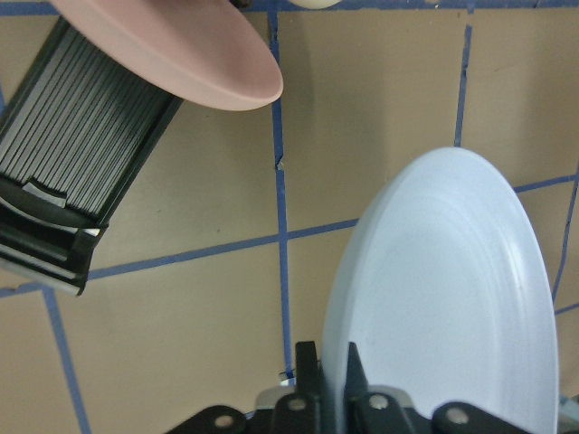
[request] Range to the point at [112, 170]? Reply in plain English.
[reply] 38.0 centimeters, roughly.
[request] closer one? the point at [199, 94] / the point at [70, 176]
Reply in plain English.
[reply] The point at [199, 94], by the look of it.
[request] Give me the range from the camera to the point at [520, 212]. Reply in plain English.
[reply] Depth: 23.4 centimeters.
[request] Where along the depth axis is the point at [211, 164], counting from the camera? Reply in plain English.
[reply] Close to 43.7 centimeters.
